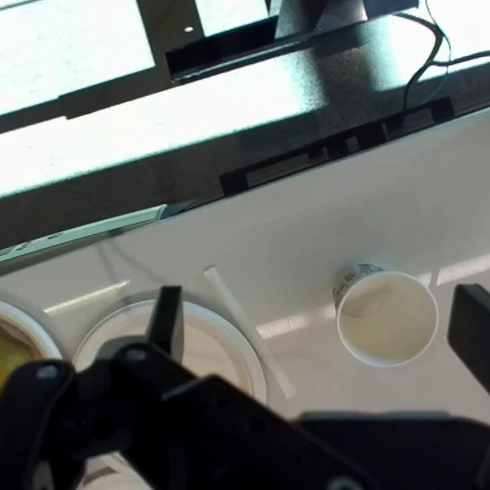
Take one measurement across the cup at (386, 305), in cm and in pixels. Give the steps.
Actual size ≈ 9.3 cm
Edges: (371, 364), (395, 271)
Apparent size = √((395 − 371)² + (364 − 271)²) = 96 px
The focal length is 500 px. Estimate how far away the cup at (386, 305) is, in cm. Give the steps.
Distance from the camera = focal length × actual size / apparent size = 500 × 9.3 / 96 = 48.4 cm
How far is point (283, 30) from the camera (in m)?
1.192
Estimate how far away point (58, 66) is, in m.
1.420
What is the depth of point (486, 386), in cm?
13.9
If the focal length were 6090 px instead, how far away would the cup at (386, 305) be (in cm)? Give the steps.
Distance from the camera = focal length × actual size / apparent size = 6090 × 9.3 / 96 = 590.0 cm
